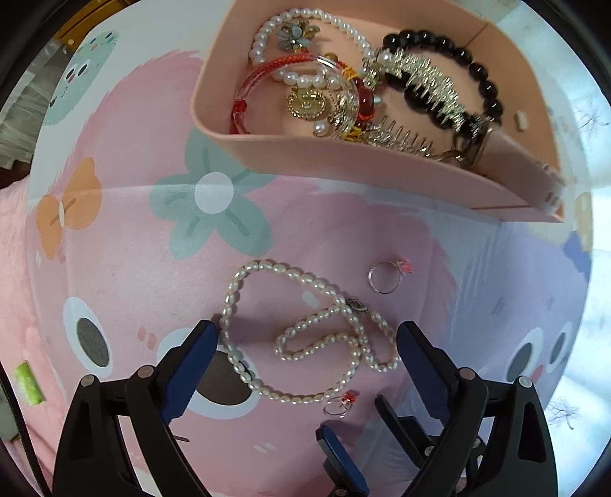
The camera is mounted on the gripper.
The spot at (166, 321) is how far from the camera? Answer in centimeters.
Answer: Approx. 11.3 centimeters.
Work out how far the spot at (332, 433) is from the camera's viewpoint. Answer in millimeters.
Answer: Approx. 118 millimeters.
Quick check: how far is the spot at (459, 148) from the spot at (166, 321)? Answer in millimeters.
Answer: Approx. 190 millimeters.
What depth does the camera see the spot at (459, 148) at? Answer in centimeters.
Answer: Approx. 9.8 centimeters.
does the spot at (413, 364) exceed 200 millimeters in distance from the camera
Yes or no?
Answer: No.
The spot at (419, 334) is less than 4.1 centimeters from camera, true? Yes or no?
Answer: No.
